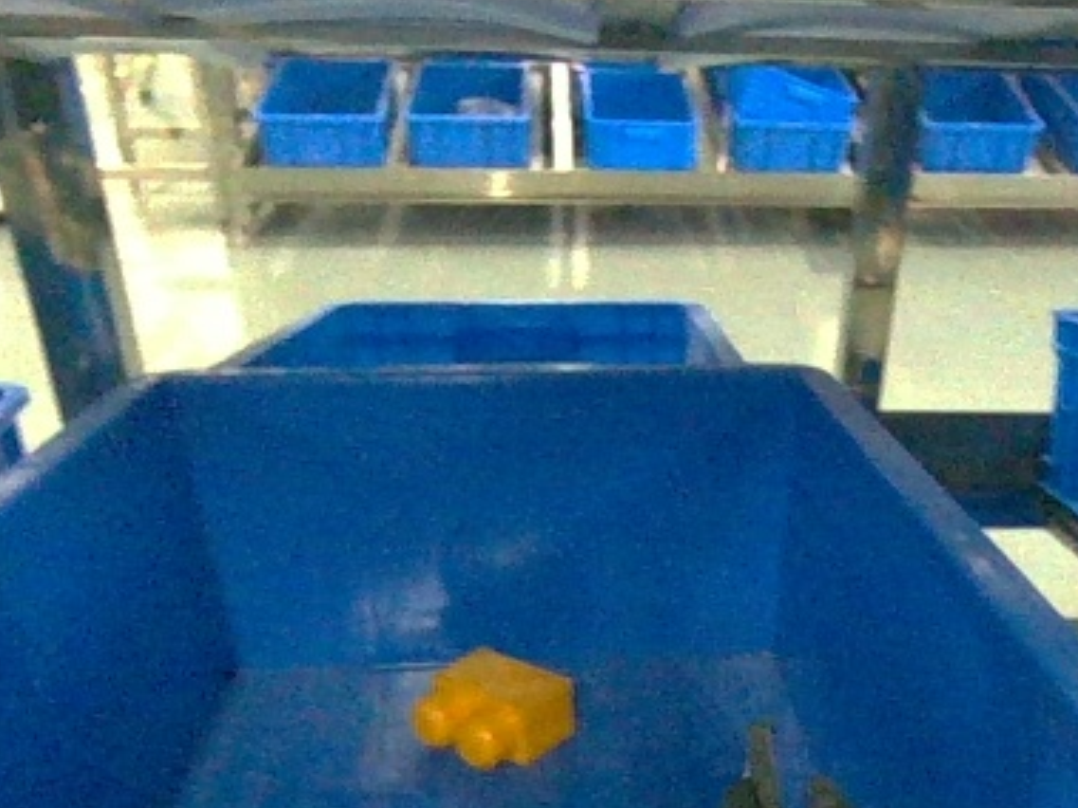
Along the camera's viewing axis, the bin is 20.9 inches out.
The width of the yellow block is 2.8 inches.
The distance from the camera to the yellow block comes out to 22.0 inches.
